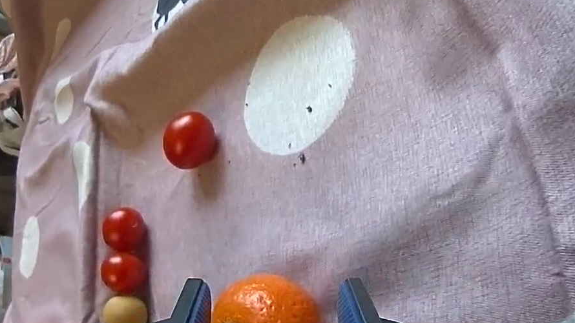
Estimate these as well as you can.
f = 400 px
Which is the more faraway one, the yellowish fruit at 123,315 or the orange at 267,322?
=> I think the yellowish fruit.
How much jaw opening does the small fruit at 187,141 require?
=> Close to 1.1 in.
Straight-line distance, the small fruit at 187,141 to the orange at 267,322?
=> Somewhere around 4.4 in.
Give me the depth of the small fruit at 187,141.
=> Looks like 7.7 in.
